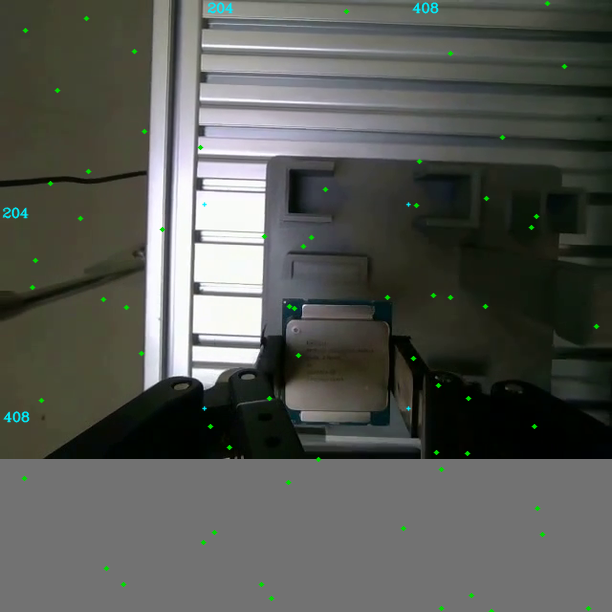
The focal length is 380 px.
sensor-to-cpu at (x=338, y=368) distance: 15.4cm
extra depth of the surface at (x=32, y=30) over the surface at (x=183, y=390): 99.2cm
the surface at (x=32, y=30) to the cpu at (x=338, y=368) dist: 140.5cm
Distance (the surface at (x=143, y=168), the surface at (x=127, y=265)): 28.9cm
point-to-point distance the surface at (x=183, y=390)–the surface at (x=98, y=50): 128.5cm
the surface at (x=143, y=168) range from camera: 110.2cm
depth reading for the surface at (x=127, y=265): 111.4cm
